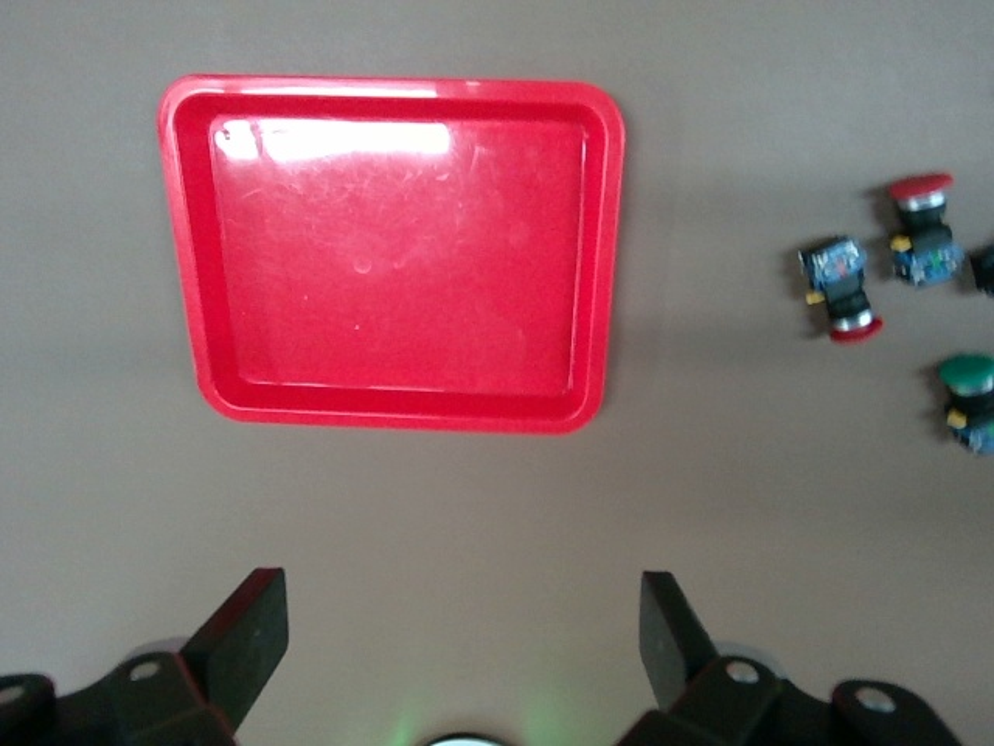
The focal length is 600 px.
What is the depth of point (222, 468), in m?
0.554
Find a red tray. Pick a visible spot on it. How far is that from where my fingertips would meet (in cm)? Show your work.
Where the fingertips would meet: at (464, 607), depth: about 16.4 cm
Red tray: at (395, 244), depth: about 47.6 cm
Ahead = object depth - fingertip depth = 47.6 - 16.4 = 31.2 cm
Right of the fingertips: about -7.4 cm
Down from the fingertips: about -16.9 cm
Straight-line distance = sqrt(ahead^2 + right^2 + down^2) = sqrt(31.2^2 + (-7.4)^2 + (-16.9)^2) = 36.2 cm
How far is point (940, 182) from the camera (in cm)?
42.4
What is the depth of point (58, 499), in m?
0.571
